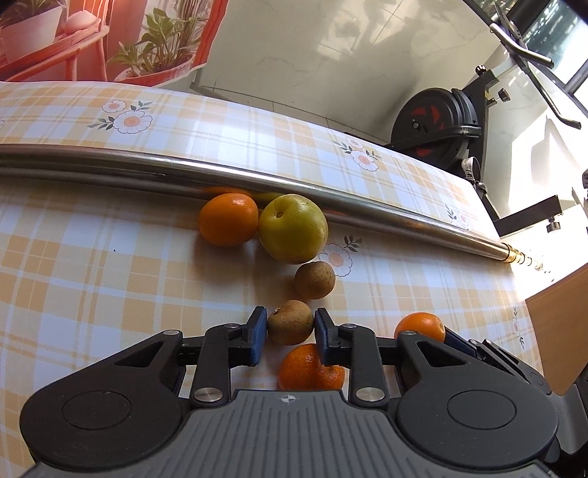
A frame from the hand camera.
Q: the yellow-green fruit at <293, 229>, width
A: approx. 0.045 meters
Q: From the camera, how far is the small brown fruit at <290, 324>?
A: approx. 0.142 meters
